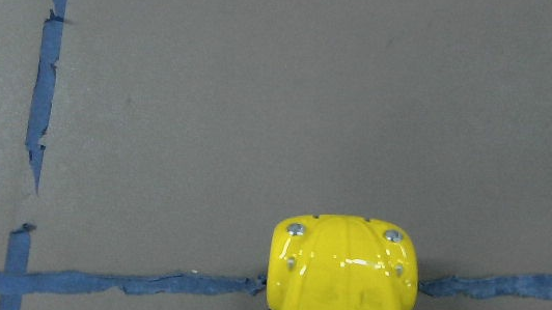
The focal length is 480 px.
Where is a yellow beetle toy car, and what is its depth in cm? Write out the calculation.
Pixel: (342, 271)
Opposite edges: (267, 291), (416, 291)
Apparent size = 416 - 267 = 149 px
Physical size: about 4.6 cm
Depth = focal length * physical size / apparent size = 480 * 4.6 / 149 = 14.8 cm
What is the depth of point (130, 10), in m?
0.242
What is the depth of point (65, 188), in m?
0.218
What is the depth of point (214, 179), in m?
0.215
